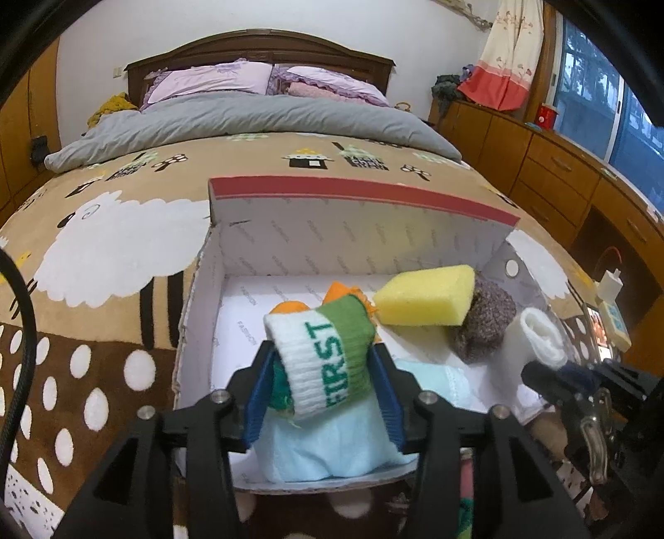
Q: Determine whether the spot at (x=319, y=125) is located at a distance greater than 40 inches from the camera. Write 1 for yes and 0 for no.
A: 0
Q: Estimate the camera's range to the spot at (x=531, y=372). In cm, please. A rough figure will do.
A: 12 centimetres.
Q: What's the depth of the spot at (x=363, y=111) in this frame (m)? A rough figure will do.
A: 0.74 metres.
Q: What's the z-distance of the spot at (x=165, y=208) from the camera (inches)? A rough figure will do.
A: 12 inches.
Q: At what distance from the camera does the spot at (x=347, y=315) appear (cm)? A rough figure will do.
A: 12 centimetres.
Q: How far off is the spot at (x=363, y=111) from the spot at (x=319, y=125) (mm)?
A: 185 millimetres.
